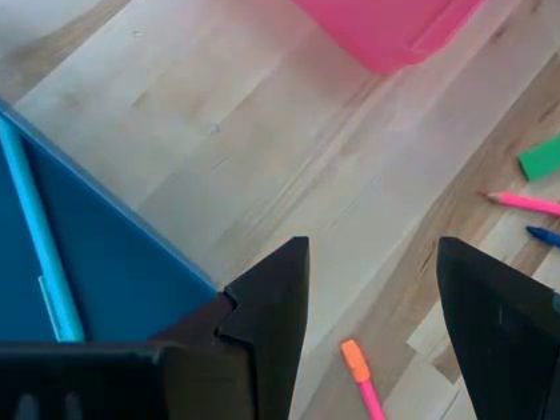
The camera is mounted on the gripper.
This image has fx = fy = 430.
The gripper is, relative to the light blue stick at (59,299) in this image, on the right.
Gripper direction (vertical, image) to get closer to the light blue stick at (59,299): down.
